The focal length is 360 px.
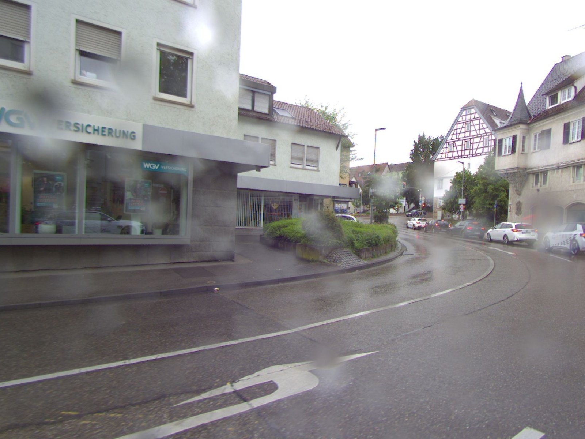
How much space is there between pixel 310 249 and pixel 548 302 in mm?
7160

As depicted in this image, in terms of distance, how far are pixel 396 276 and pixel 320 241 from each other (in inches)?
124

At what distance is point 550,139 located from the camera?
1058 inches

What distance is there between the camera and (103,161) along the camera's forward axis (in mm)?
14546

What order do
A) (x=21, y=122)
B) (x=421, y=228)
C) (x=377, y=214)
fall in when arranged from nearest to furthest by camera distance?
(x=21, y=122) → (x=377, y=214) → (x=421, y=228)

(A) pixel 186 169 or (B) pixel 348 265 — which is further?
(B) pixel 348 265

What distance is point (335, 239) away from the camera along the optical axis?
13094 mm

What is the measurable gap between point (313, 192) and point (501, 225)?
43.9 feet

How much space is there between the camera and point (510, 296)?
7.45 m

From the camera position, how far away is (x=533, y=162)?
28.5 m

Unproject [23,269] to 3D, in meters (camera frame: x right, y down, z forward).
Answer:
(-6.27, 1.13, 8.54)

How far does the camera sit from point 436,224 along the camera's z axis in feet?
123

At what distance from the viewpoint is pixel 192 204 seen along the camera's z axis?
1062 centimetres

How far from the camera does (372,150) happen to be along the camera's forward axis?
28.0 meters

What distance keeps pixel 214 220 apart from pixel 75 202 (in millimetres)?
3587

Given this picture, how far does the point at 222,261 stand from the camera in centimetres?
1081

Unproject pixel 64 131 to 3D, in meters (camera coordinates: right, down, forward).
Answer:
(-5.23, -1.94, 8.42)

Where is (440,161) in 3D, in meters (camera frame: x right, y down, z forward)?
(25.78, -9.73, 62.02)

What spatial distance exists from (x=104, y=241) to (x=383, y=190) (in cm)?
1745

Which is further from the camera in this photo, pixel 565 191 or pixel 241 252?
pixel 565 191

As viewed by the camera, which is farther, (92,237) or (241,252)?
(241,252)

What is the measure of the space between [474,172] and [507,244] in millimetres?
28371

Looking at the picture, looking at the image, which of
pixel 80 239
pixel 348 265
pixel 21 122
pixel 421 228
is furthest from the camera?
pixel 421 228
